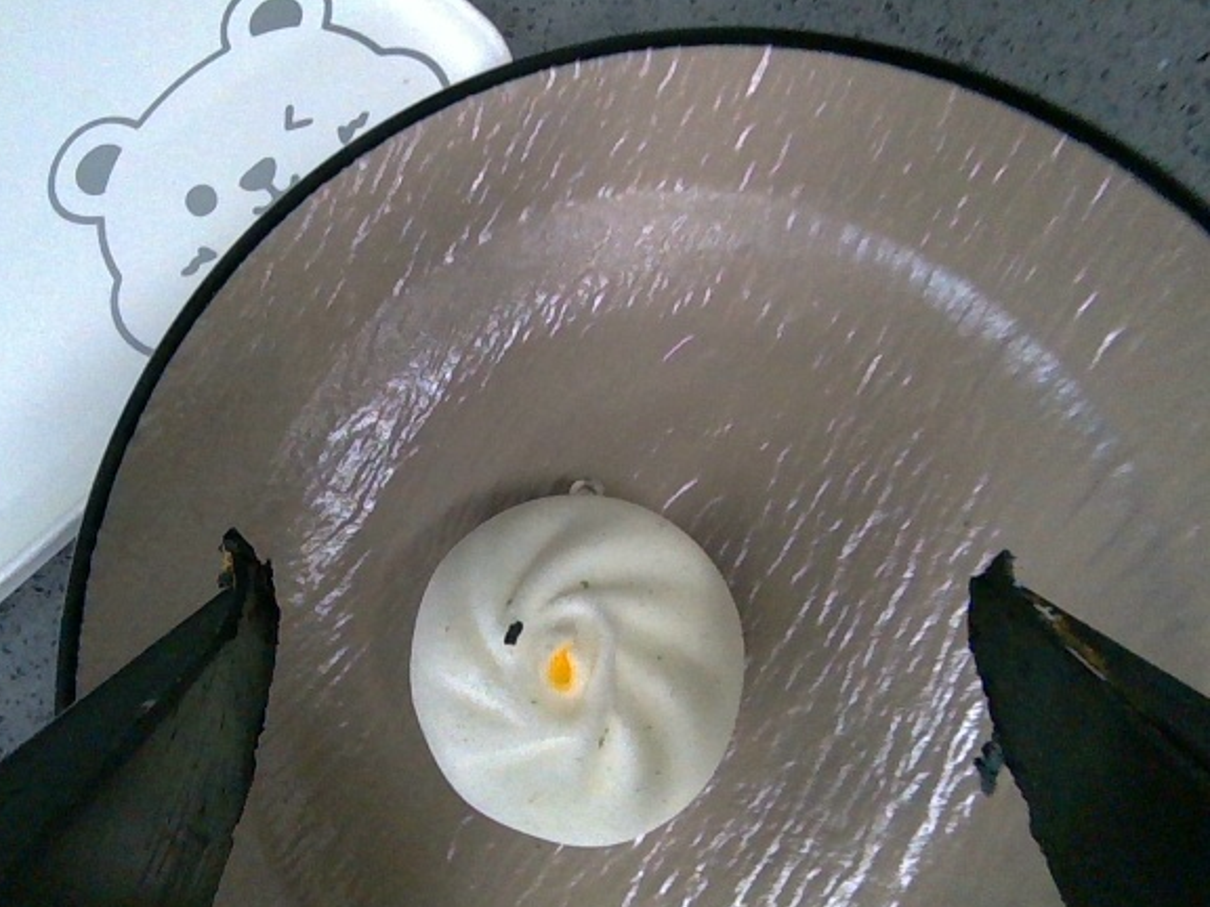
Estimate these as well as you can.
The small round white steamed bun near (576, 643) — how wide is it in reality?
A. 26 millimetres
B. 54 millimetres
B
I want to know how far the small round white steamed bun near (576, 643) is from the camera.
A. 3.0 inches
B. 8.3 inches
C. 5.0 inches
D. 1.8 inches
C
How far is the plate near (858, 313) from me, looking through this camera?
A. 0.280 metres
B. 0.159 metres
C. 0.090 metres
B
